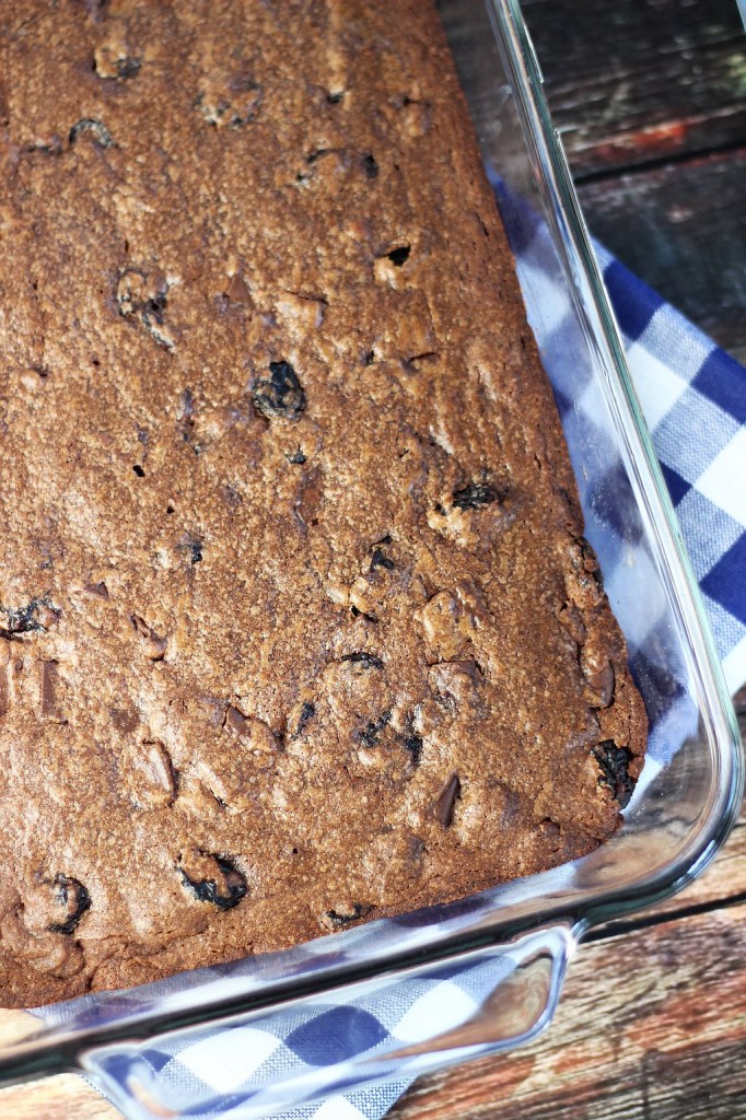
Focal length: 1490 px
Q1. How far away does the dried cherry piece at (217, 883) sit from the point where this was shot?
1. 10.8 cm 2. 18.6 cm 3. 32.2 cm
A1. 3. 32.2 cm

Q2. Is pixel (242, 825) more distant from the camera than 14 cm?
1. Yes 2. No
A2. 1. Yes

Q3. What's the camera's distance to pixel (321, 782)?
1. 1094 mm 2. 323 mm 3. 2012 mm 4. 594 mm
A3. 2. 323 mm

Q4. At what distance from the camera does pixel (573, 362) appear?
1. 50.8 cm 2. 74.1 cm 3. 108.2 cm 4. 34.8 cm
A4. 4. 34.8 cm

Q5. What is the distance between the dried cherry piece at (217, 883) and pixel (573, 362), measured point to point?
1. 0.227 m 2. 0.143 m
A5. 2. 0.143 m

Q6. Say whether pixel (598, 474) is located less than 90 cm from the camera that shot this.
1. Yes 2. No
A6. 1. Yes

